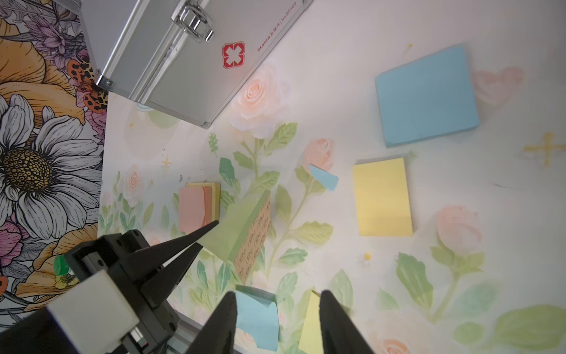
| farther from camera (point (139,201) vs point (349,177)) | point (139,201) |
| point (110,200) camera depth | 554 mm |
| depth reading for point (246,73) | 323 mm |
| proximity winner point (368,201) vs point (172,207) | point (368,201) |
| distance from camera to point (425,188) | 211 mm |
